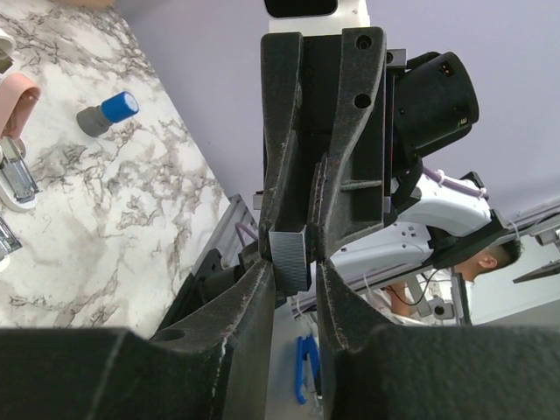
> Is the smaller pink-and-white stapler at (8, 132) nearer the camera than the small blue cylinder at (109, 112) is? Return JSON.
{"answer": true}
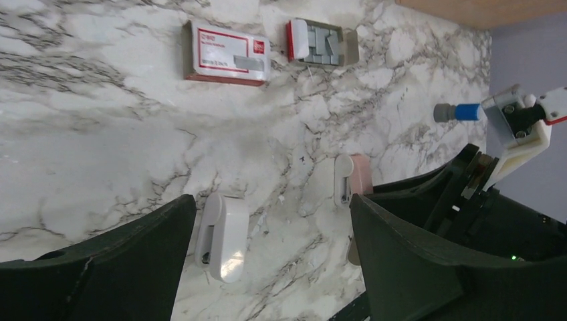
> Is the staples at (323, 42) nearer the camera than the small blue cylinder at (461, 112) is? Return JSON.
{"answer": true}
